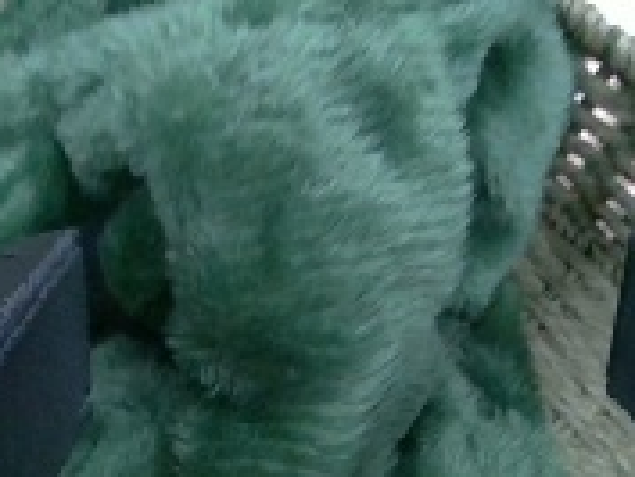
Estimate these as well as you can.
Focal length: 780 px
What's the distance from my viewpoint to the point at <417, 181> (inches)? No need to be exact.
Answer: 5
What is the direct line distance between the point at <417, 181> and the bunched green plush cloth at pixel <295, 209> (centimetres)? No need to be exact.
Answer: 2
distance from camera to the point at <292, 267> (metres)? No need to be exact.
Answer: 0.11
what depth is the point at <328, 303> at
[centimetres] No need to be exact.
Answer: 11
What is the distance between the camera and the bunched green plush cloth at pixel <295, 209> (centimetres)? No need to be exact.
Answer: 11
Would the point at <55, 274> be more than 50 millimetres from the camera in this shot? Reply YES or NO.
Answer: YES
